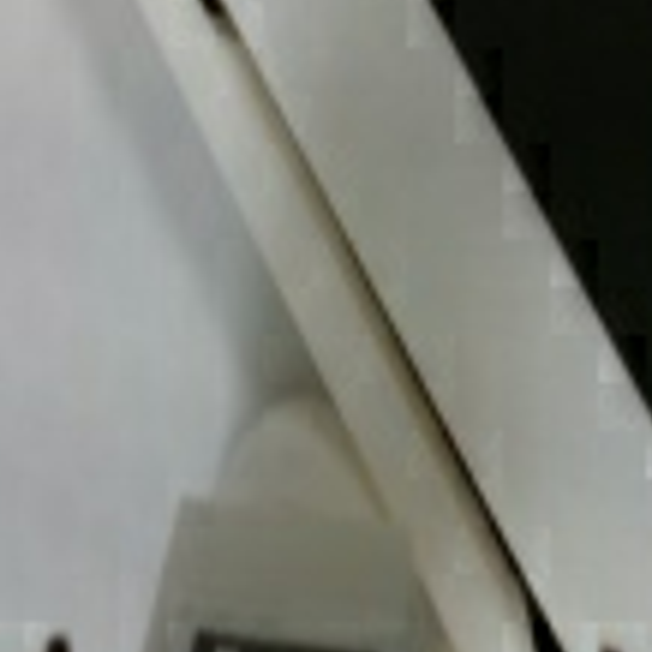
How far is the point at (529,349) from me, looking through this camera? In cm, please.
13.0 cm

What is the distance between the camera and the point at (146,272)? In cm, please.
15.8 cm

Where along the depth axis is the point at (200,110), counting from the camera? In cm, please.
13.4 cm

